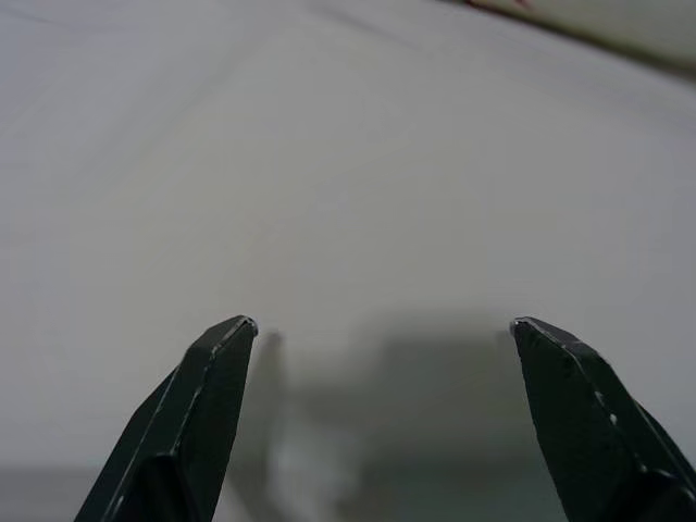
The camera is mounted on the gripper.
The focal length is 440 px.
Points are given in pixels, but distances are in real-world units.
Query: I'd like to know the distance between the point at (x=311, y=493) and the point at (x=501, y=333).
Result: 6.4 centimetres.
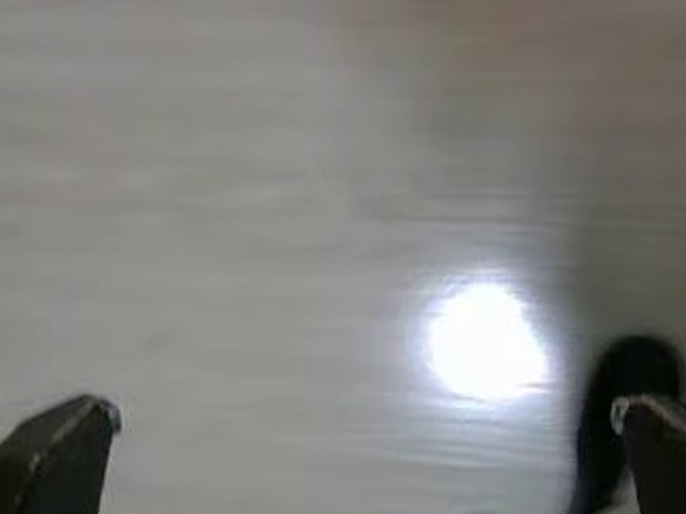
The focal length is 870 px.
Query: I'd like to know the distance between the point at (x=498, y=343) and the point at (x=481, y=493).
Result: 11.9 centimetres.
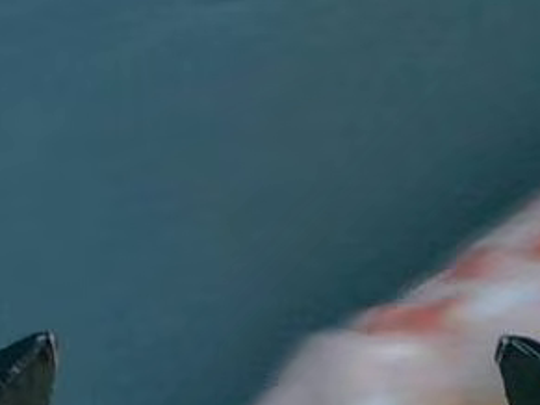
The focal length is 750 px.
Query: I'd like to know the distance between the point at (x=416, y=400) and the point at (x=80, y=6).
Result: 23.1 centimetres.
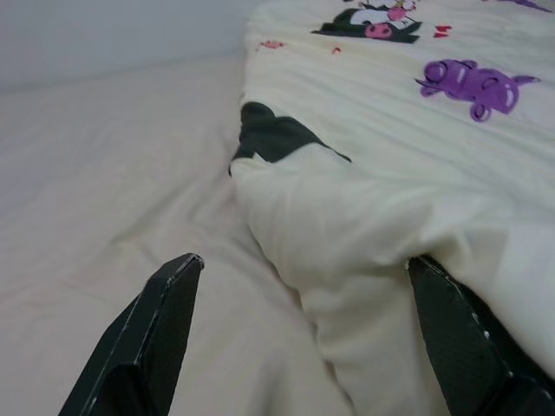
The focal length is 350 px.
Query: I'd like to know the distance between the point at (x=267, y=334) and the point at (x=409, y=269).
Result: 19.0 centimetres.
